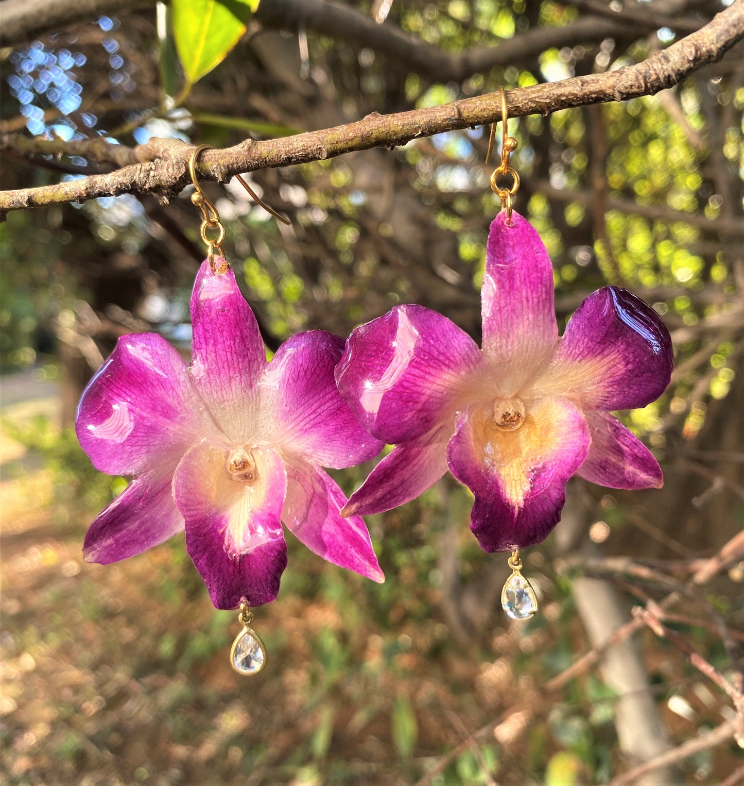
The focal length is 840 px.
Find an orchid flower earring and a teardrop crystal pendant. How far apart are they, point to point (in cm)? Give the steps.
Orchid flower earring: at (508, 395), depth ≈ 14.8 cm
Teardrop crystal pendant: at (247, 646), depth ≈ 15.2 cm
Offset across the image ≈ 6.5 cm
Depth offset = 15.2 - 14.8 = 0.4 cm
Total distance = √(offset across the image² + depth offset²) = √(6.5² + 0.4²) = 6.5 cm
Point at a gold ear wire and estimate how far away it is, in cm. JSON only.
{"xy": [504, 160], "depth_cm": 14.0}
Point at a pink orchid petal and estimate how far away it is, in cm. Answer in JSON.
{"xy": [226, 350], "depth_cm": 14.9}
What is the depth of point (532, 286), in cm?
14.3
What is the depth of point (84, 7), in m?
0.179
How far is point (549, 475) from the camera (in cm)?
14.3
